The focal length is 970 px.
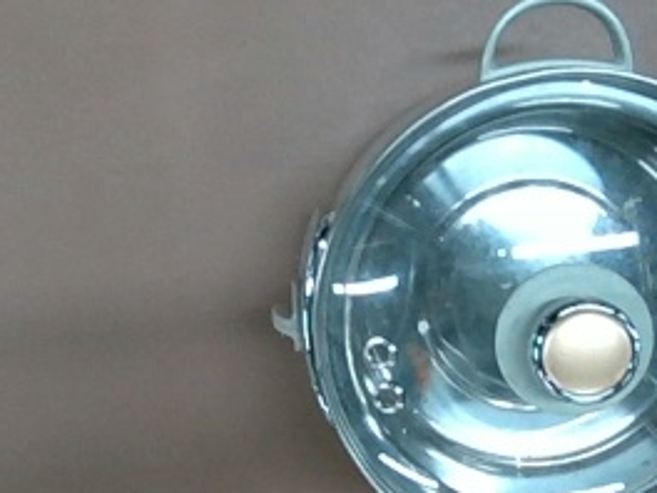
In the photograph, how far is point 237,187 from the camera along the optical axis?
1.929 feet

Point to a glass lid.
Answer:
(573, 347)

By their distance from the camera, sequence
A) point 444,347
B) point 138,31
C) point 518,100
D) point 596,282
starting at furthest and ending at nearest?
point 138,31 > point 444,347 > point 518,100 > point 596,282

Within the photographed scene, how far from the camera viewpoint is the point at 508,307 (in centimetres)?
42.7

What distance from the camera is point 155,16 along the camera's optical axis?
58.2cm

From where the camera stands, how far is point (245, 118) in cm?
58.4

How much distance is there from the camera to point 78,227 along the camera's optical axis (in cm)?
59.6

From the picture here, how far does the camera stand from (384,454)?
0.485 meters

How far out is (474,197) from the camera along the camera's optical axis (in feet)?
1.807

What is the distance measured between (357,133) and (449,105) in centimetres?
12.7

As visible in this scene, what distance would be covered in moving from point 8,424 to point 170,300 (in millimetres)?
133

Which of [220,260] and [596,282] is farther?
[220,260]

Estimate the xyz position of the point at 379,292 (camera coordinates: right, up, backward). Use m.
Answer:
(0.029, -0.026, -0.534)

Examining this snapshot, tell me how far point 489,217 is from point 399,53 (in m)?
0.111

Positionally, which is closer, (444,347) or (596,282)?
(596,282)

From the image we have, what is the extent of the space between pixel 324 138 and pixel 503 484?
227 mm

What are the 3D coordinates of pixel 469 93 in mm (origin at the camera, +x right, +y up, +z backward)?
(66, 71, -456)

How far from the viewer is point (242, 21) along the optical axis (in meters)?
0.579
